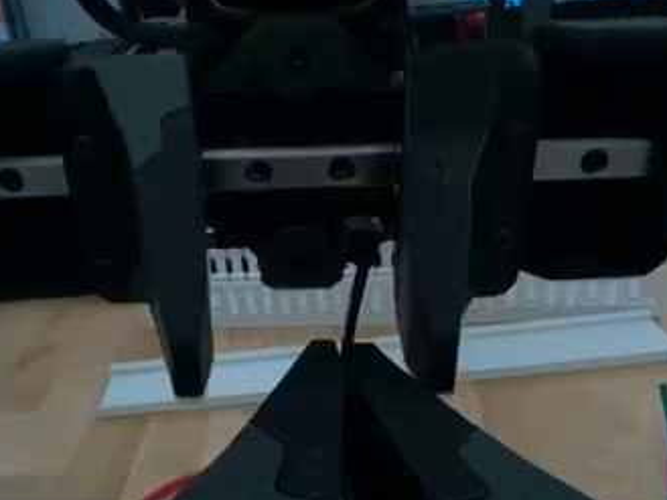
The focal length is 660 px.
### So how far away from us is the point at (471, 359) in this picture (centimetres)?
46.2 centimetres

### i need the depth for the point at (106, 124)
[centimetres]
13.6 centimetres

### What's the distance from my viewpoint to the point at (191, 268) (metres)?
0.123 metres

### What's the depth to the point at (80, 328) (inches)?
21.6 inches

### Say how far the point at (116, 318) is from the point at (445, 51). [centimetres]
47.9 centimetres

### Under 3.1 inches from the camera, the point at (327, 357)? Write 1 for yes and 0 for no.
0

